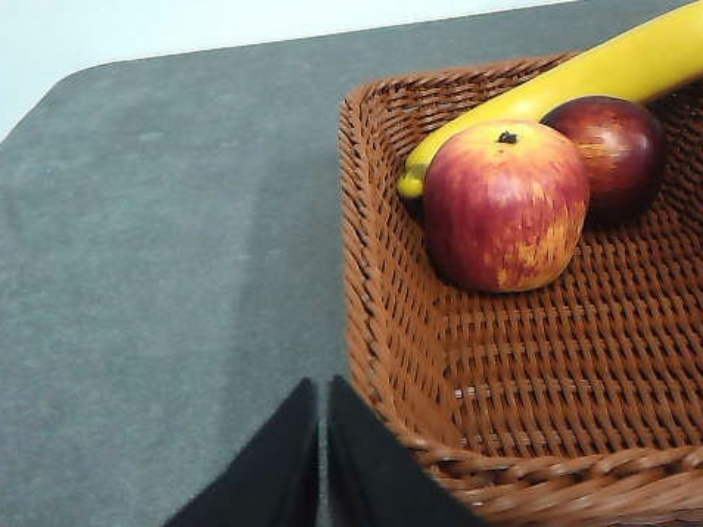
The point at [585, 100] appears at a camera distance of 322 mm.
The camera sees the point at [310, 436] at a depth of 100 mm.
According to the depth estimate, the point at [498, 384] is 265 mm from the camera.
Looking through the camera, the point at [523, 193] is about 267 mm away.
